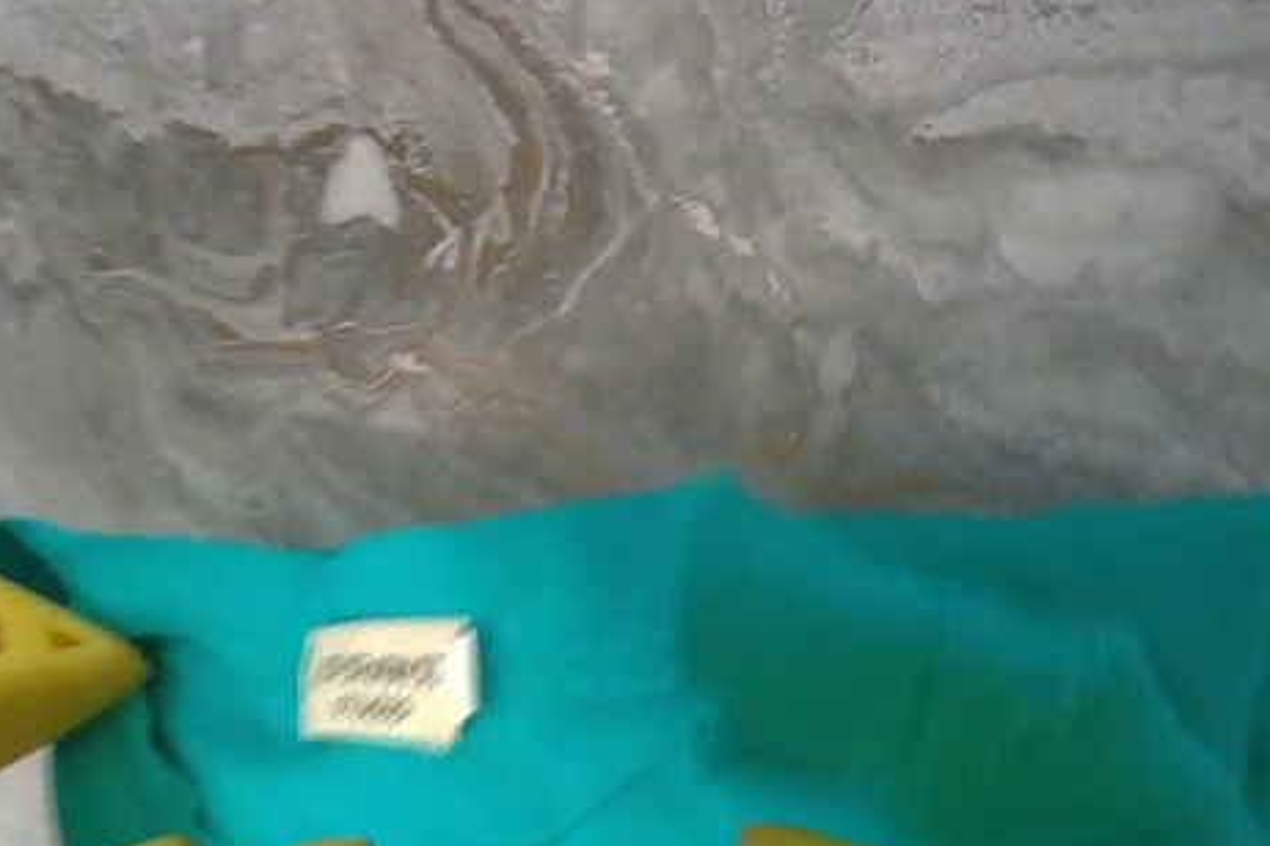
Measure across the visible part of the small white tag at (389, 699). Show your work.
Physical span: about 1.6 cm
Endpoints: (389, 621), (389, 742)
Span in the image = 742 - 621 = 121 px
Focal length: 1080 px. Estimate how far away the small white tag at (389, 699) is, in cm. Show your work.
Distance = focal length * physical span / span in the image = 1080 * 1.6 / 121 = 14.3 cm
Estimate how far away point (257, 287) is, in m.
0.230
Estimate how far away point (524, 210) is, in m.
0.186
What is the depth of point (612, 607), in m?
0.126
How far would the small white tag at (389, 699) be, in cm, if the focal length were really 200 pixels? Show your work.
Distance = focal length * physical span / span in the image = 200 * 1.6 / 121 = 2.6 cm
